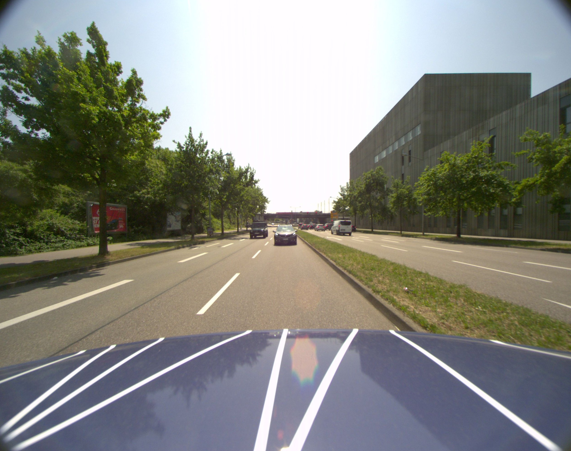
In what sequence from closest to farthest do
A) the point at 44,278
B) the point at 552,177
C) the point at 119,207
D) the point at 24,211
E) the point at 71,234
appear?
the point at 44,278, the point at 552,177, the point at 24,211, the point at 71,234, the point at 119,207

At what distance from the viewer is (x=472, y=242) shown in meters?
17.3

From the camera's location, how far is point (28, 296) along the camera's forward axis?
17.6ft

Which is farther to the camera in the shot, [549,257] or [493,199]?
[493,199]

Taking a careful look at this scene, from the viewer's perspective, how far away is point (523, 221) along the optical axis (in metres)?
20.6

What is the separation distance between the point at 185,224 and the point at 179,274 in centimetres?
3445

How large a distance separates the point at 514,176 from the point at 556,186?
11.4 meters

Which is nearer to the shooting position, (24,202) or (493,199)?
(24,202)

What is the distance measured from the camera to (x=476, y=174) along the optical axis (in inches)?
698

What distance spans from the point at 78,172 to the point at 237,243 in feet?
38.1

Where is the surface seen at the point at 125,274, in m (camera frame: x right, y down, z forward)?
(-5.91, 1.80, 7.60)

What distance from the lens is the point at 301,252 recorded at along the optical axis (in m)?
11.9

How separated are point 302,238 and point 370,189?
23.2 metres

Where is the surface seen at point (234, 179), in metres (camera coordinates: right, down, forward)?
(-6.77, -6.14, 27.32)

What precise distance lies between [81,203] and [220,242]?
13.5 meters

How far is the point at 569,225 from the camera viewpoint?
17259mm

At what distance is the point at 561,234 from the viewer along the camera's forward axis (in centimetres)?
1776

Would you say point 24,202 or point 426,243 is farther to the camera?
point 426,243

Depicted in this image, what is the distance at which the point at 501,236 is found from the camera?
22.8m

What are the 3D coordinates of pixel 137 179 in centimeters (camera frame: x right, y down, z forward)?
(-883, -276, 1234)

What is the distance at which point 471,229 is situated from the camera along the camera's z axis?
26324 mm

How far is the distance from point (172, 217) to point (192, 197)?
1149cm

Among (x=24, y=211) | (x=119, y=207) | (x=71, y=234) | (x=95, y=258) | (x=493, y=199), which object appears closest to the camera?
(x=95, y=258)
